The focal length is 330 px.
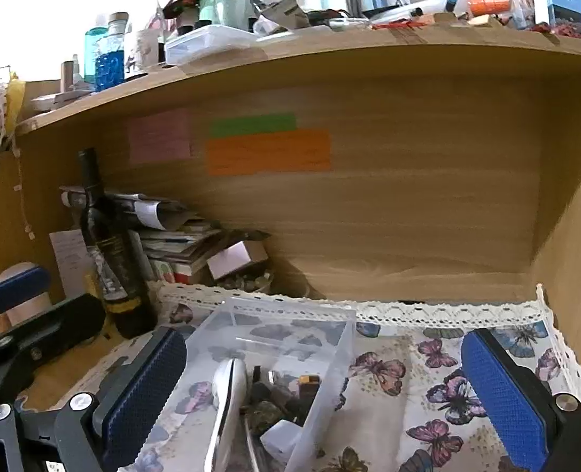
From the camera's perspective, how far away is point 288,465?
0.181m

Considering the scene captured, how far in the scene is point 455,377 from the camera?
0.315 m

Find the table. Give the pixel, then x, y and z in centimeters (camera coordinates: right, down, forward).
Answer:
(438, 385), at (15.9, 16.6, 31.0)

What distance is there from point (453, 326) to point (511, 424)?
1.225 feet

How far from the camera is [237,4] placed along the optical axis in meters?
0.333

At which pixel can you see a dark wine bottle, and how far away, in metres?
[109, 249], 0.419 metres

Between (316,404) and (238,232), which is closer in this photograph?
(316,404)

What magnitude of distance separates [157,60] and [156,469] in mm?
428

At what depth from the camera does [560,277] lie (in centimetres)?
30.5

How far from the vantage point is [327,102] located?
0.441 metres

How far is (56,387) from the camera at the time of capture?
0.348 m

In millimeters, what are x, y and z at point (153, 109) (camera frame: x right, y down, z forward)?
(-234, -211, 494)

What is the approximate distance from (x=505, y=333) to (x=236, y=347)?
1.177 feet

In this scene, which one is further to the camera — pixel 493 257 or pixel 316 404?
pixel 493 257

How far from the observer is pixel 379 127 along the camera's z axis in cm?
43.2

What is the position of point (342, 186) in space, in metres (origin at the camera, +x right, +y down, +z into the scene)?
(0.077, -0.074, 0.480)

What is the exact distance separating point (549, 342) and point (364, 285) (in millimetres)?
301

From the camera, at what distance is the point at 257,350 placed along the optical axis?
41.0 centimetres

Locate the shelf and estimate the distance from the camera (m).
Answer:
[331,49], 0.222 m

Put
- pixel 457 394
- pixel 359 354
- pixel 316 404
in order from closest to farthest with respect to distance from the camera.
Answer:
pixel 316 404
pixel 457 394
pixel 359 354
